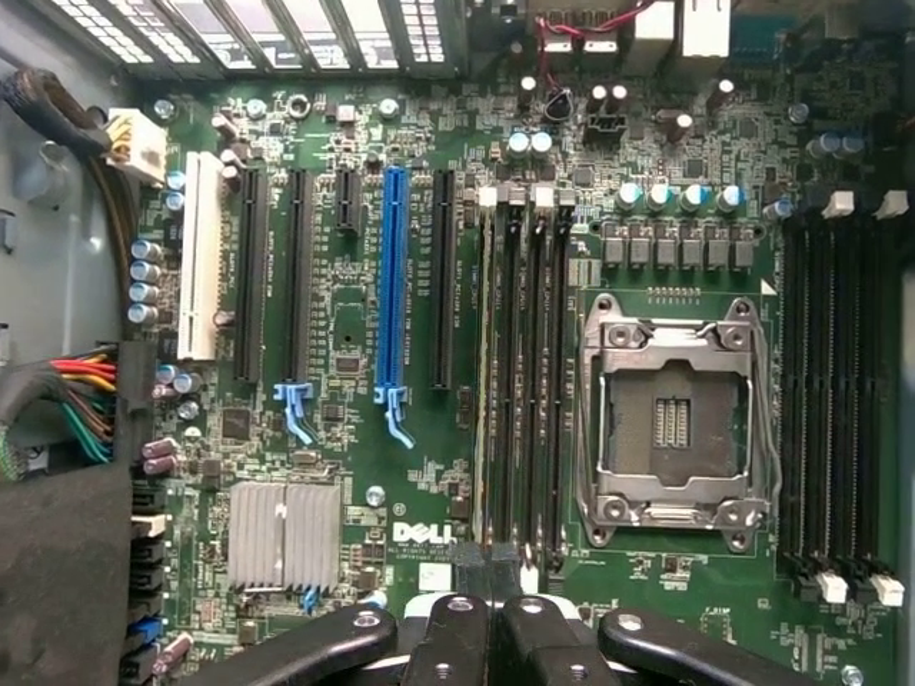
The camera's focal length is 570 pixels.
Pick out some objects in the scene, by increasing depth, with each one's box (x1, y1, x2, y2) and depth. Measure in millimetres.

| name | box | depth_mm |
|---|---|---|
| colorful wire bundle | [50, 352, 117, 463] | 213 |
| black memory slot | [856, 220, 895, 559] | 226 |
| black memory slot | [779, 220, 806, 560] | 226 |
| black memory slot | [829, 220, 861, 559] | 226 |
| black memory slot | [805, 219, 834, 560] | 226 |
| white power connector | [106, 109, 167, 186] | 228 |
| blue PCIe slot | [375, 167, 415, 449] | 228 |
| black PCIe slot | [543, 207, 572, 569] | 231 |
| silver heatsink | [229, 483, 340, 590] | 232 |
| white PCI slot | [177, 151, 223, 360] | 232 |
| black PCIe slot | [335, 170, 362, 234] | 232 |
| black PCIe slot | [286, 170, 313, 382] | 233 |
| black PCIe slot | [430, 170, 456, 390] | 234 |
| black PCIe slot | [234, 169, 269, 383] | 234 |
| black PCIe slot | [493, 207, 523, 542] | 235 |
| black memory slot | [519, 220, 548, 545] | 235 |
| green motherboard | [142, 40, 898, 685] | 240 |

